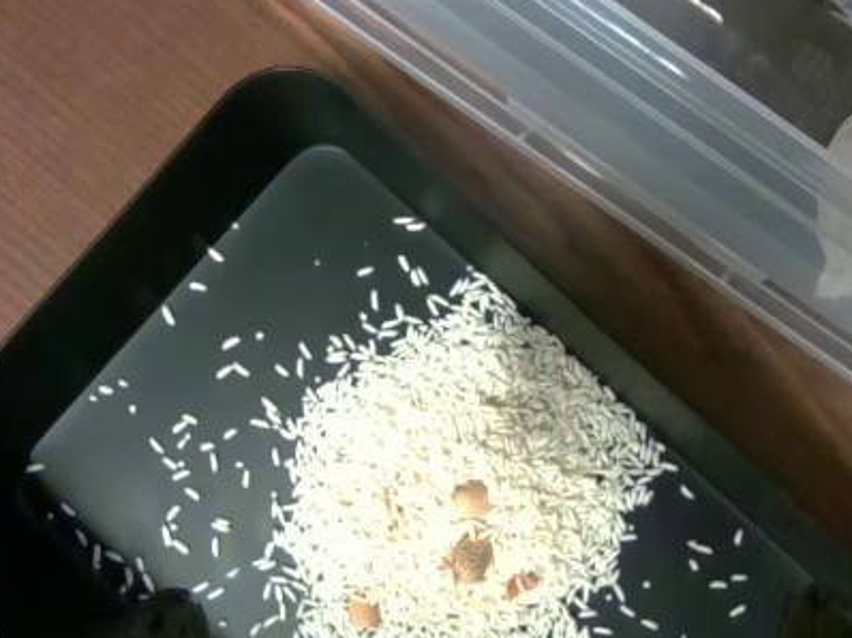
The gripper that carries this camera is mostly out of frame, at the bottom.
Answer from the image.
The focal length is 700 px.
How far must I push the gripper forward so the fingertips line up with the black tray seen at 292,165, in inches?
About 6.9 in
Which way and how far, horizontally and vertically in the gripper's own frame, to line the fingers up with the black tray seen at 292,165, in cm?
Left by 6.7 cm; up by 3.3 cm
